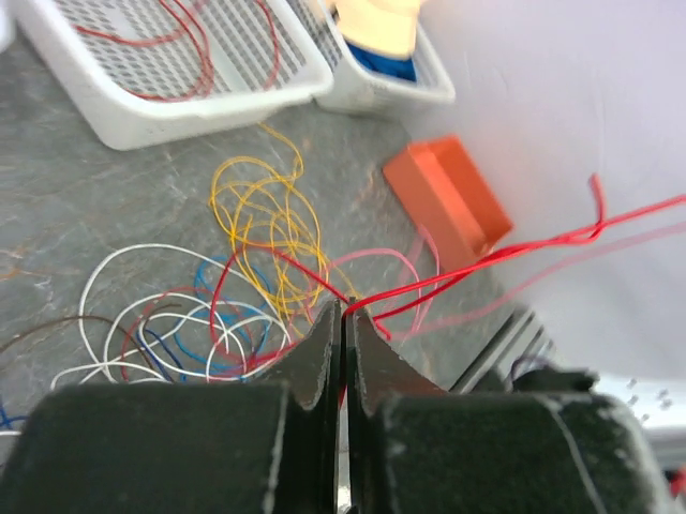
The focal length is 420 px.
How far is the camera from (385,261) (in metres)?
0.554

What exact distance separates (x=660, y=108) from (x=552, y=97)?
5.56 inches

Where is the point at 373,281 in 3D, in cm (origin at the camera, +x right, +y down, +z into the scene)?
(3.0, 2.8, 52.4)

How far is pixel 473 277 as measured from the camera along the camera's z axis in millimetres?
681

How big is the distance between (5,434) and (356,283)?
1.114ft

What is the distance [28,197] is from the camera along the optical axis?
313 mm

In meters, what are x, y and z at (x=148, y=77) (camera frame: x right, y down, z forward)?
(-0.205, -0.185, 0.424)

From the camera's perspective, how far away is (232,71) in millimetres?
498

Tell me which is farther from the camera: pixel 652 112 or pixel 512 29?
pixel 512 29

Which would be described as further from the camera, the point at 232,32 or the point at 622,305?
the point at 622,305

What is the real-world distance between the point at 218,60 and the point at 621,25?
540 millimetres

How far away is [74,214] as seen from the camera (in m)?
0.330

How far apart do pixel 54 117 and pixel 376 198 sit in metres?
0.385

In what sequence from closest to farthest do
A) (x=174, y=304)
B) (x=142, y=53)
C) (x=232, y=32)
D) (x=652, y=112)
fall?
(x=174, y=304)
(x=142, y=53)
(x=232, y=32)
(x=652, y=112)

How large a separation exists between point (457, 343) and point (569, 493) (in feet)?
1.882

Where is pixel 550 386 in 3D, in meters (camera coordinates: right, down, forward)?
(0.204, 0.129, 0.422)

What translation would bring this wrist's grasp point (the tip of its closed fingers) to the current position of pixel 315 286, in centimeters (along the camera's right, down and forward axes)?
(-3.5, 1.2, 30.8)

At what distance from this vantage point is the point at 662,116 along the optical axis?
22.31 inches

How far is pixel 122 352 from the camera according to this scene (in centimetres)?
30.7

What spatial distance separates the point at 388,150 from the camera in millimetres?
686

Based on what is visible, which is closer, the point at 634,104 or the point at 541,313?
the point at 634,104

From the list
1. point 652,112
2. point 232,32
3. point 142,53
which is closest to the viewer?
point 142,53

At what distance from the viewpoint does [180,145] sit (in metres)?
0.424

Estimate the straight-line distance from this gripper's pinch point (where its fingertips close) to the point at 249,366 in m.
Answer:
0.246

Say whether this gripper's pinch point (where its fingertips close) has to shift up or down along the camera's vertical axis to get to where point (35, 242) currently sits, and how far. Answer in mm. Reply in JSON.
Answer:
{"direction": "up", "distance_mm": 30}

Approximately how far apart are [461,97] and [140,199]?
0.567 metres

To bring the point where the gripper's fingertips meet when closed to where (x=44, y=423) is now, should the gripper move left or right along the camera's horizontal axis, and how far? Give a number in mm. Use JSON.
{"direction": "left", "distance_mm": 22}
